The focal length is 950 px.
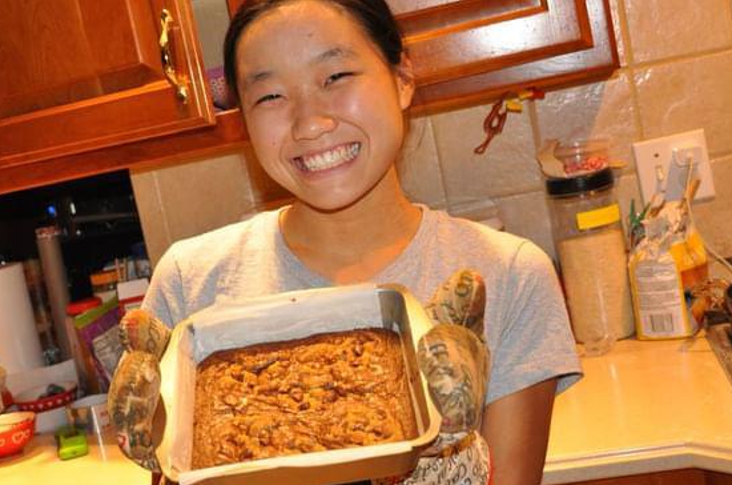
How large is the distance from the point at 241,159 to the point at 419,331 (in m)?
1.12

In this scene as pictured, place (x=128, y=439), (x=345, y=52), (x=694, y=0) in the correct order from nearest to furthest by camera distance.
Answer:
(x=128, y=439) < (x=345, y=52) < (x=694, y=0)

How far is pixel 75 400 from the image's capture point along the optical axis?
1769mm

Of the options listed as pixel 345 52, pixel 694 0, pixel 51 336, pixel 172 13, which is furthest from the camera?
pixel 51 336

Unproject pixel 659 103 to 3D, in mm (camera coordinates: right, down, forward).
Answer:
(520, -246, 1726)

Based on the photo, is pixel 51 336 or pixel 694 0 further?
pixel 51 336

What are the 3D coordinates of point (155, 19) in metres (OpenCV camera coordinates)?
(-0.32, -0.34, 1.43)

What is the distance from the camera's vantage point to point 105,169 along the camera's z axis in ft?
5.13

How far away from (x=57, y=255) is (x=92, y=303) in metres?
0.23

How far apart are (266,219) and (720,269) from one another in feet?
3.22

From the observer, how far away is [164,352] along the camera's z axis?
85cm

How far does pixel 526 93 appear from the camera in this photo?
5.60 feet

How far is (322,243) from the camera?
1.08m

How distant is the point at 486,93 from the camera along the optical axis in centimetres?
149

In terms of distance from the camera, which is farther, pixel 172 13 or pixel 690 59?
pixel 690 59

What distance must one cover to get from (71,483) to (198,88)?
2.08 ft

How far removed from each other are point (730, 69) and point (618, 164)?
255 millimetres

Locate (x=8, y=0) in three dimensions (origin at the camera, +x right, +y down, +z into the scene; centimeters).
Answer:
(-56, -38, 148)

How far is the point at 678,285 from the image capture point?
1564 mm

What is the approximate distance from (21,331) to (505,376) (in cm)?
128

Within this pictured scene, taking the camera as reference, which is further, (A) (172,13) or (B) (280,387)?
(A) (172,13)

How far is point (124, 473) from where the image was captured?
1.42 metres

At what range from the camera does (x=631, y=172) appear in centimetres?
176
